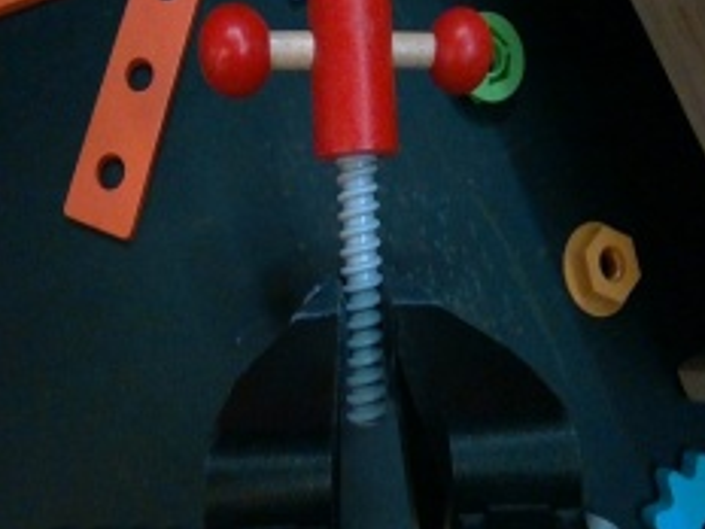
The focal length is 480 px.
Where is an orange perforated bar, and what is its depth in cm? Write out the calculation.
Position in the image: (107, 186)
Edges: (107, 75), (168, 94)
Apparent size = √((168 - 107)² + (94 - 75)²) = 64 px
Real size ≈ 2.9 cm
Depth = focal length · real size / apparent size = 480 · 2.9 / 64 = 21.8 cm
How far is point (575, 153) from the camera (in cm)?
22.9
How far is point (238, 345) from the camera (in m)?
0.204
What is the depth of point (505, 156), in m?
0.226
